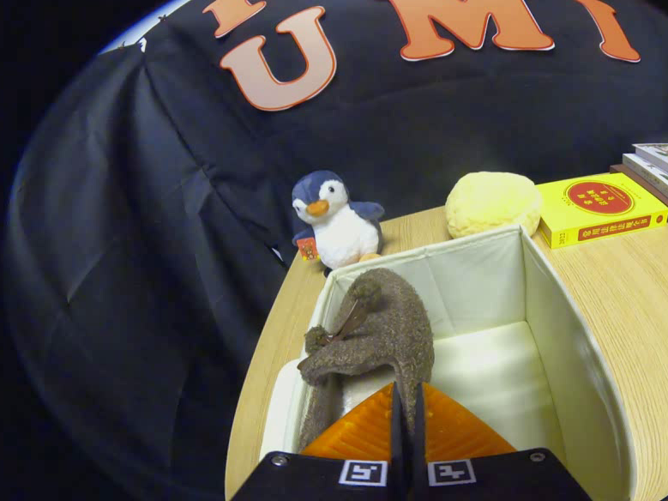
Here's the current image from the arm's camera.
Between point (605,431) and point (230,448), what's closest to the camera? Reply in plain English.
Of point (605,431) and point (230,448), nearest the camera position is point (605,431).

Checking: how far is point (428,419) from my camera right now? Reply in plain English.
The depth of point (428,419) is 9.0 cm.

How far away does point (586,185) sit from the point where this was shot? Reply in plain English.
In camera coordinates, point (586,185) has a depth of 37.1 cm.

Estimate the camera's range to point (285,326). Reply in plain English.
The image puts point (285,326) at a depth of 52.0 cm.

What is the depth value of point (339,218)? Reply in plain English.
Point (339,218) sits 50.1 cm from the camera.

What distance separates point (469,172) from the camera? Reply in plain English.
As far as I can tell, point (469,172) is 60.2 cm from the camera.

